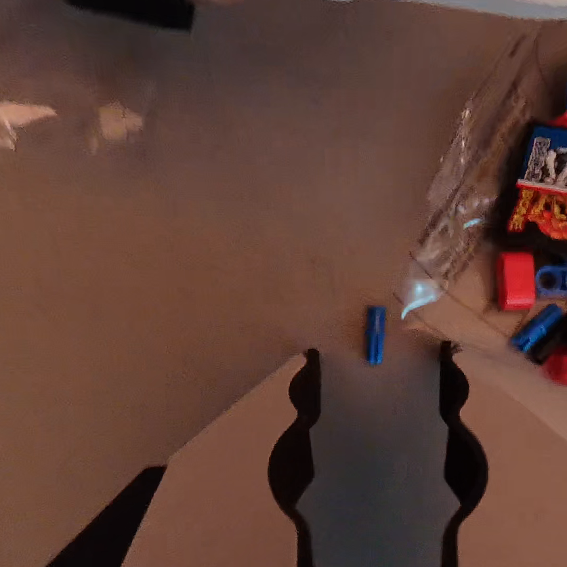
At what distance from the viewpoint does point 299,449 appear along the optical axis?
9.9 centimetres

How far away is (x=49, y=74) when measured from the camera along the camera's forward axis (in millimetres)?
200

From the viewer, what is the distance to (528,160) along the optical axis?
0.140 meters

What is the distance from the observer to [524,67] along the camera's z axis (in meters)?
0.161

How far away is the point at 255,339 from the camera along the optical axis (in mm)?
164
